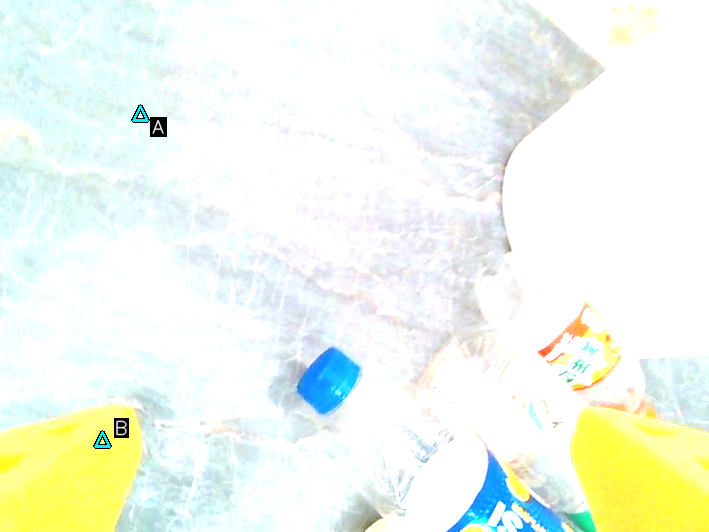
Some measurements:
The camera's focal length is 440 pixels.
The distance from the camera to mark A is 25.3 cm.
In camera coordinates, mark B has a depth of 8.1 cm.
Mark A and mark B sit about 22.4 cm from each other.
